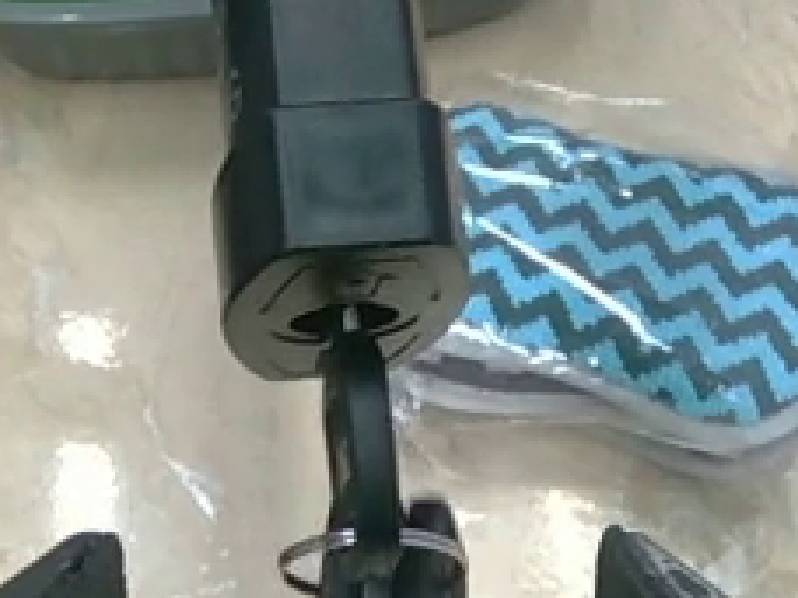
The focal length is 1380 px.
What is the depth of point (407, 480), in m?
0.44
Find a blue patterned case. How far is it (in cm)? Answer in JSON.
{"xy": [666, 288], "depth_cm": 39.5}
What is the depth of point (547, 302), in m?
0.40
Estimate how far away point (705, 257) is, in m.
0.40
